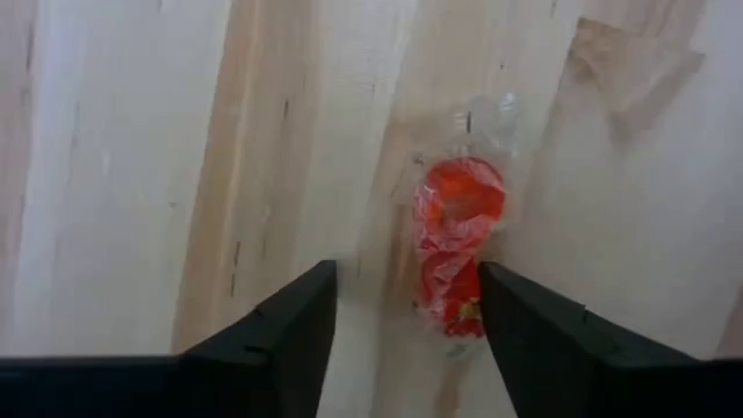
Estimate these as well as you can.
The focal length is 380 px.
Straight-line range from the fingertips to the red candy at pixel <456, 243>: 18 mm.
